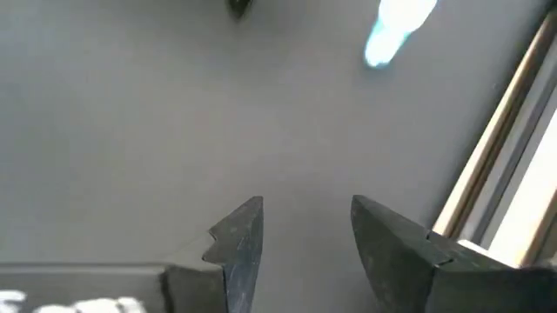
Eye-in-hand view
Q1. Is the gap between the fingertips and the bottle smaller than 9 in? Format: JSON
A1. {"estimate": true}

